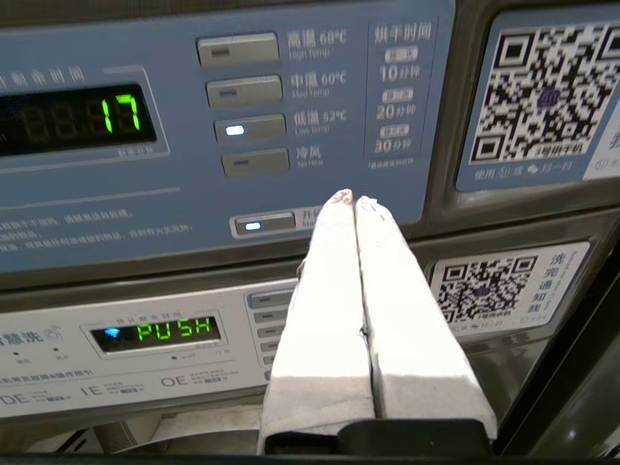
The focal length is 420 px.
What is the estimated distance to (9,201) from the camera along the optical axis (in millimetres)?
185

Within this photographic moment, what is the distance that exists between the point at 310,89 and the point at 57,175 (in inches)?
4.44

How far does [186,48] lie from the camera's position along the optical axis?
15.4 centimetres

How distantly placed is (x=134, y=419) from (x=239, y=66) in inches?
11.54

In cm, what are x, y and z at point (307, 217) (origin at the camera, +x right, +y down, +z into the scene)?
(-0.1, -0.8, 21.0)

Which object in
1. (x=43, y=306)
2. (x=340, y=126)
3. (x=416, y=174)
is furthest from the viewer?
(x=43, y=306)

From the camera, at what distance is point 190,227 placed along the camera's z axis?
8.05 inches

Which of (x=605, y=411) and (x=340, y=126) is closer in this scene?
(x=340, y=126)

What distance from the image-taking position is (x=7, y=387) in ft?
0.887

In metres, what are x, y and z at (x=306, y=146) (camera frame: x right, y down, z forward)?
(-0.001, -0.037, 0.184)

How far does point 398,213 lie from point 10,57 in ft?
0.577

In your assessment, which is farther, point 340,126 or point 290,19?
point 340,126

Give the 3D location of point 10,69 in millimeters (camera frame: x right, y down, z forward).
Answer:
(-107, -58, 152)

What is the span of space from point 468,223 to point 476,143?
5.1 centimetres

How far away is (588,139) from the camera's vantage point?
0.209 metres

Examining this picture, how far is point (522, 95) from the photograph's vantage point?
0.617ft

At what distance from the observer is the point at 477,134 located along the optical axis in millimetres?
197

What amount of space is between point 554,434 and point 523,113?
46.7 centimetres

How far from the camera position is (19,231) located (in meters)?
0.196

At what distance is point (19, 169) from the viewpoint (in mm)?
176

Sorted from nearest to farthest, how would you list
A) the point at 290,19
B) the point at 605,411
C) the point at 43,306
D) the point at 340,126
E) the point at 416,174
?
the point at 290,19 < the point at 340,126 < the point at 416,174 < the point at 43,306 < the point at 605,411

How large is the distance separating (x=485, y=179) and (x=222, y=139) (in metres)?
0.133

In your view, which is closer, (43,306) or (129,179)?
(129,179)
